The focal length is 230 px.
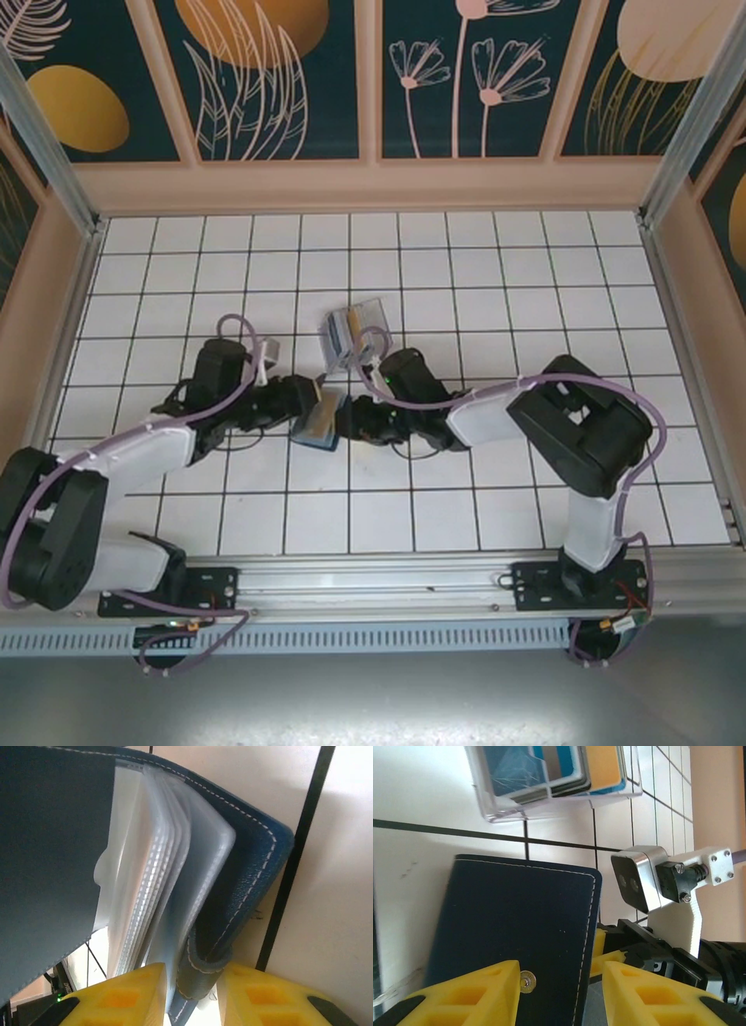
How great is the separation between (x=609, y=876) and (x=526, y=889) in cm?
18.5

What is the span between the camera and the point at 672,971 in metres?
0.144

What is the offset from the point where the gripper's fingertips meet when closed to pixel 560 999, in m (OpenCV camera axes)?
(-0.001, 0.012, 0.002)

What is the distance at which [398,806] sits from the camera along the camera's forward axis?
118 mm

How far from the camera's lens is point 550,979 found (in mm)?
98

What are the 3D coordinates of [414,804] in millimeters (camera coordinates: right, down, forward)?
(-78, -45, 123)

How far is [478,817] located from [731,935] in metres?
0.730

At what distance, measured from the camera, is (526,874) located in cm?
11.0

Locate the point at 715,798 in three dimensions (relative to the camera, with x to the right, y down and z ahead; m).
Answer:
(0.441, -0.248, 0.638)

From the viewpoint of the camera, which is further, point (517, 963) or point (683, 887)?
point (683, 887)

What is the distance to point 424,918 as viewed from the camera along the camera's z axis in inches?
4.95

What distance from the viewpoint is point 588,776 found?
14.6 cm

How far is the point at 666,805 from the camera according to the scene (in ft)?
1.473

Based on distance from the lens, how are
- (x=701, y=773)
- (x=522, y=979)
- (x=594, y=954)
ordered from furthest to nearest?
(x=701, y=773) > (x=594, y=954) > (x=522, y=979)

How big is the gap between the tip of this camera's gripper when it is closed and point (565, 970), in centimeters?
0.4

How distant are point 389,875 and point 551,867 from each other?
8.1 centimetres

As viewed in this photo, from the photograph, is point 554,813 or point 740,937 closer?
point 554,813

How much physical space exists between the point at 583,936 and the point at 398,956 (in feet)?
0.312

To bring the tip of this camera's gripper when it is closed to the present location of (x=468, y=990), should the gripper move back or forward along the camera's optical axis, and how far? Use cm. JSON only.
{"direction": "back", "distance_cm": 2.3}

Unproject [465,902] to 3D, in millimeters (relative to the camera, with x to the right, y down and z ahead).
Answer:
(-49, 8, 121)

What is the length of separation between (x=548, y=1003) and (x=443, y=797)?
126mm

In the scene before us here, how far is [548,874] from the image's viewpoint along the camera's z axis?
4.21 inches

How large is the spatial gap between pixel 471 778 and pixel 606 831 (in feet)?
0.558

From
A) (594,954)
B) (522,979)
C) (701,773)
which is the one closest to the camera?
(522,979)

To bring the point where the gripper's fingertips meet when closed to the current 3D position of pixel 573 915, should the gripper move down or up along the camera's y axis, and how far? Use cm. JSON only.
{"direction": "up", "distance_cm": 2.2}

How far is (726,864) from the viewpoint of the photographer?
140 millimetres
